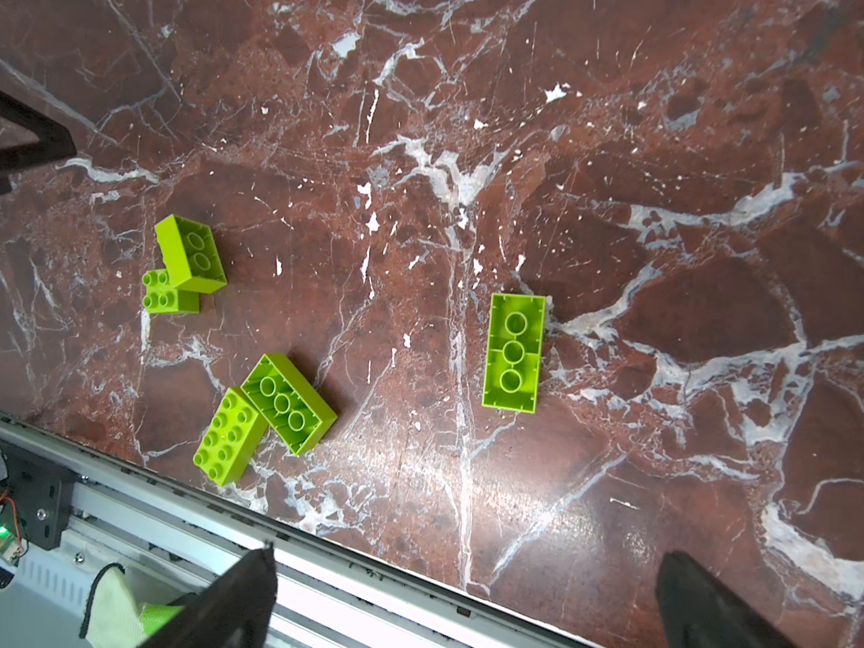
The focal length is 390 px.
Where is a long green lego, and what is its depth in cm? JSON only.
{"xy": [163, 299], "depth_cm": 29.9}
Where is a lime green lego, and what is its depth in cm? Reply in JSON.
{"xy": [515, 338], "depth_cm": 23.4}
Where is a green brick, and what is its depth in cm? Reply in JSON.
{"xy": [186, 242], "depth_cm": 29.0}
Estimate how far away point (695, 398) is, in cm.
22.4
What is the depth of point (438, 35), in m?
0.26
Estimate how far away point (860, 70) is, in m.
0.20
